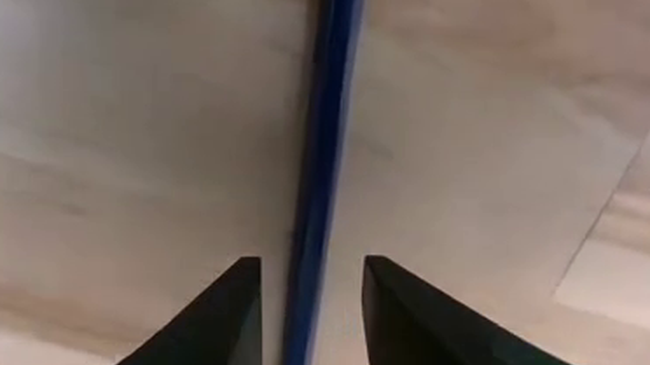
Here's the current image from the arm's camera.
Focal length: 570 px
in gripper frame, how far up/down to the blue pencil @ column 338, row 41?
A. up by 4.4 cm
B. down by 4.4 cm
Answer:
A. up by 4.4 cm
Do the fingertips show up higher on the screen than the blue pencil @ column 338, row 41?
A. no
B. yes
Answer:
A. no
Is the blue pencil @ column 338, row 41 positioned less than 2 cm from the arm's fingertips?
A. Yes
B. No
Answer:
B. No
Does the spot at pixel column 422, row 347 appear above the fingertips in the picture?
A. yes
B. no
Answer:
B. no
